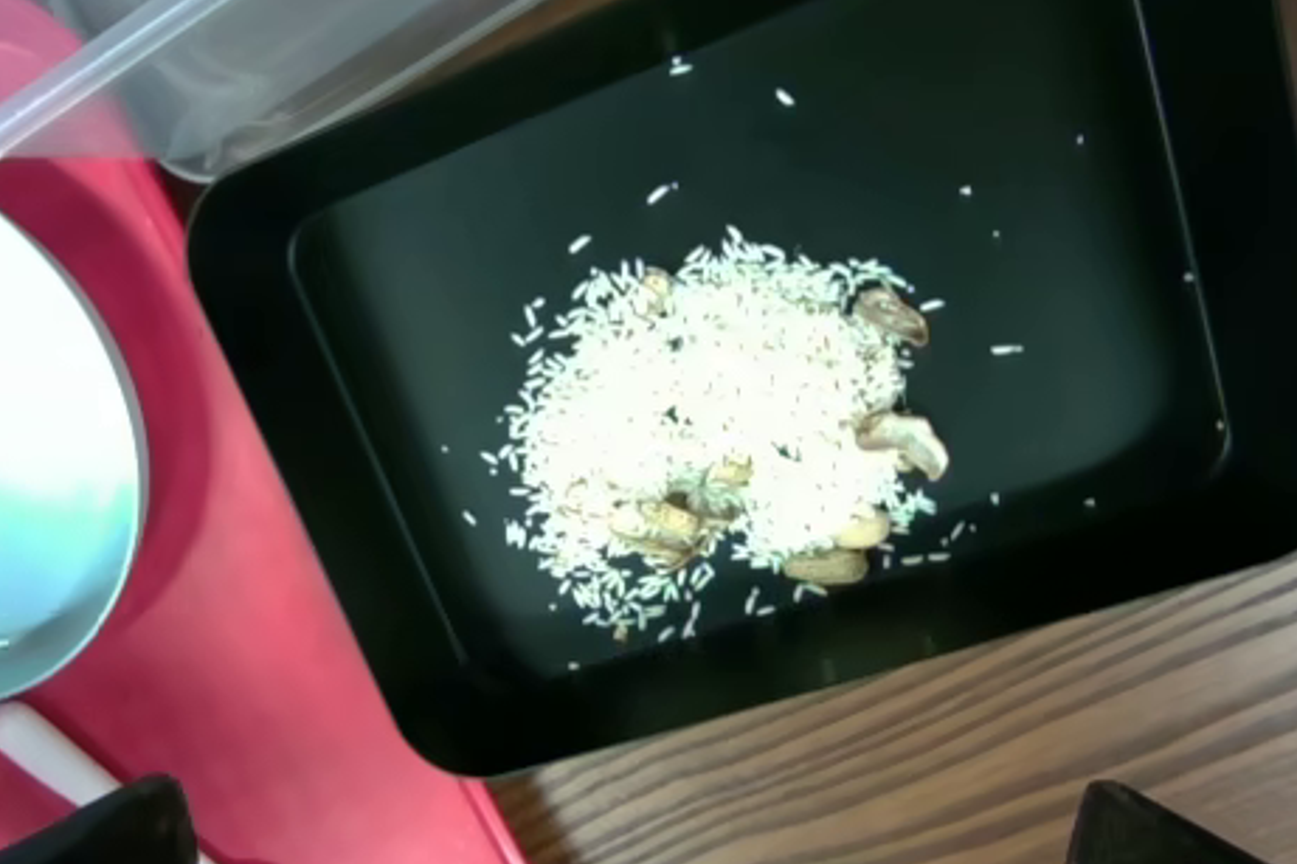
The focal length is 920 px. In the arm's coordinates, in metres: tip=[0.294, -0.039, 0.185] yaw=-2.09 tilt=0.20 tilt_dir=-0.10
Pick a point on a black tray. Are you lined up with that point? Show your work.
Black tray: pixel (1146, 322)
Spot straight below the gripper: (684, 449)
Error right in the picture ≈ 0.131 m
Error up in the picture ≈ 0.039 m
Picture right, in the arm's axes = (cos(yaw), sin(yaw)) = (cos(-2.09), sin(-2.09)) = (-0.496, -0.868)
Picture up, in the arm's axes = (-sin(yaw), cos(yaw)) = (0.868, -0.496)
Move = error right * picture right + error up * picture up = 0.131 * (-0.496, -0.868) + 0.039 * (0.868, -0.496) = (-0.031, -0.133) m
Goal = tip + move = (0.294, -0.039) + (-0.031, -0.133) = (0.263, -0.172) m
Length of the move = sqrt((-0.031)^2 + (-0.133)^2) = 0.137 m
Lined up (within 0.02 m)? 0.137 >= 0.02, so no
